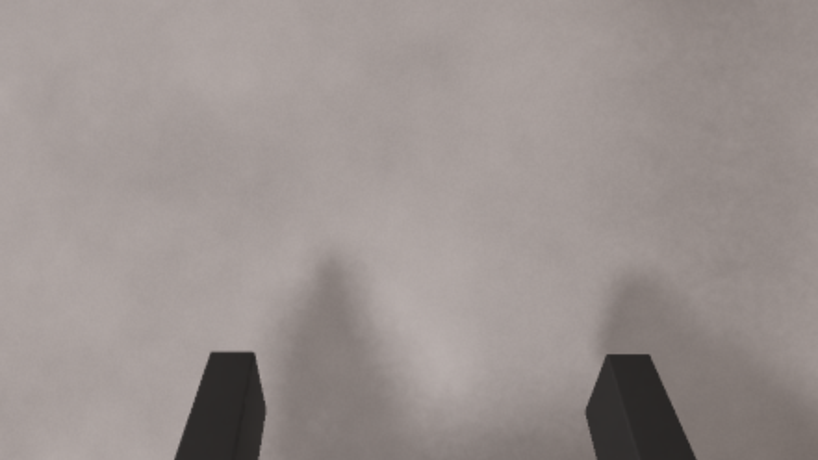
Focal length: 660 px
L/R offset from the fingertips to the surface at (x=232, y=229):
2.2 inches to the left
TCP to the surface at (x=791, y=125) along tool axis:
2.6 inches
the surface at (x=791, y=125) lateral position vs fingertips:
4.0 inches to the right
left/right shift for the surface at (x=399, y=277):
0.2 inches to the left
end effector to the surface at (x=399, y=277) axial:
1.9 inches
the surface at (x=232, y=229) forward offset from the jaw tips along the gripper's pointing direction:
2.5 inches
